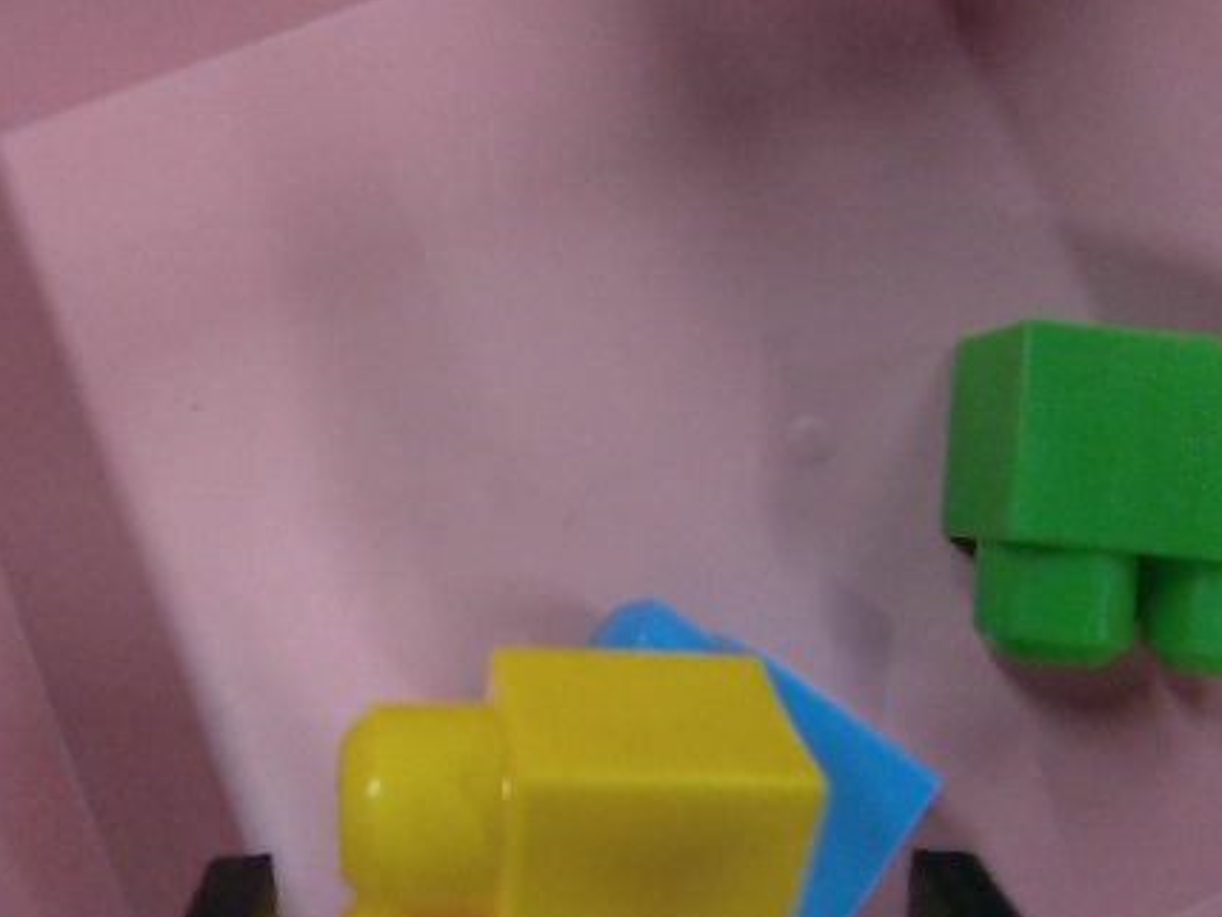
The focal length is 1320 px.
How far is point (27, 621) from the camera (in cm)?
24.8
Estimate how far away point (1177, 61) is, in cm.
26.6
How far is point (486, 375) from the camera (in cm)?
25.5
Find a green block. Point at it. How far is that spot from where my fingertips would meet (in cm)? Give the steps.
Where the fingertips would meet: pixel (604, 892), depth ≈ 16.0 cm
Green block: pixel (1169, 481), depth ≈ 22.5 cm
Forward = object depth - fingertip depth = 22.5 - 16.0 = 6.5 cm
Right of the fingertips ≈ 10.1 cm
Down from the fingertips ≈ -4.7 cm
Distance = sqrt(forward^2 + right^2 + down^2) = sqrt(6.5^2 + 10.1^2 + (-4.7)^2) = 12.9 cm
